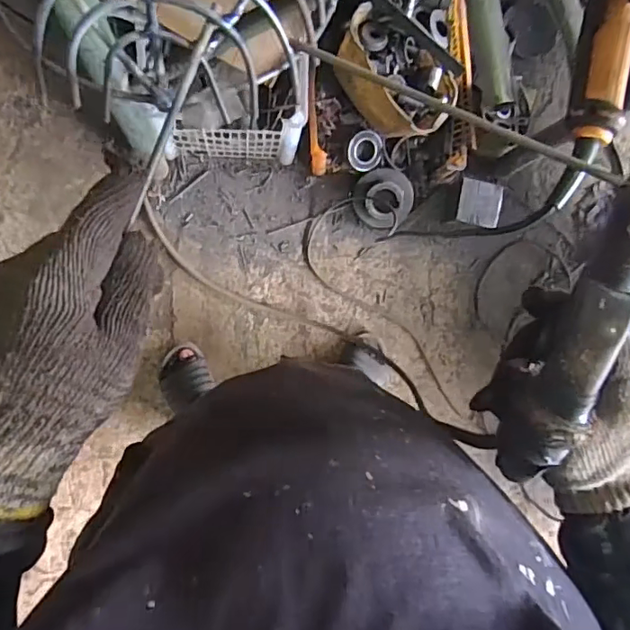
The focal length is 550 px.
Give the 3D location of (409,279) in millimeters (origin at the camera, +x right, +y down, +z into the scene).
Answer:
(227, -86, 1300)

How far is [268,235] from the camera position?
125.5cm

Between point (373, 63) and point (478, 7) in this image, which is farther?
point (373, 63)

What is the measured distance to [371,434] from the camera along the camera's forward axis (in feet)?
0.948

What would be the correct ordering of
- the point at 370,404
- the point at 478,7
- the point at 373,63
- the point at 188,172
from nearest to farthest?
the point at 370,404
the point at 478,7
the point at 373,63
the point at 188,172

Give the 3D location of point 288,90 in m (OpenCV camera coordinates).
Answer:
(-0.053, -0.450, 1.072)

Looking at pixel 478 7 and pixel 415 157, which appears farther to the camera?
pixel 415 157

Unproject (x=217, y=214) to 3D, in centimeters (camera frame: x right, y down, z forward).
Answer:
(-22.4, -23.1, 124.9)

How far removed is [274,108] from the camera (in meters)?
1.082

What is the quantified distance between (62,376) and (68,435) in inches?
1.25

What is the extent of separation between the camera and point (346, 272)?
4.190 feet

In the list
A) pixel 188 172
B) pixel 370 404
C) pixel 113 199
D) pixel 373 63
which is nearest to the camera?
pixel 113 199

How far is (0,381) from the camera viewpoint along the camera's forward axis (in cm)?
25.3

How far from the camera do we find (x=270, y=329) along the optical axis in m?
1.266

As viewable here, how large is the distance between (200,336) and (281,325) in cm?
18.3

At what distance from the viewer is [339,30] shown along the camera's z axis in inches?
42.26

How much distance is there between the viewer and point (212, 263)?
4.094ft

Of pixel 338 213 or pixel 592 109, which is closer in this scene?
pixel 592 109

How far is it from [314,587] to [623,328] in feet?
0.568

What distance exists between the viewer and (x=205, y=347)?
124.0 cm

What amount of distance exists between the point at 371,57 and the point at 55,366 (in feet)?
3.376

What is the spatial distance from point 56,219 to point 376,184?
0.716m

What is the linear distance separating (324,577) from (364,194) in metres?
1.085
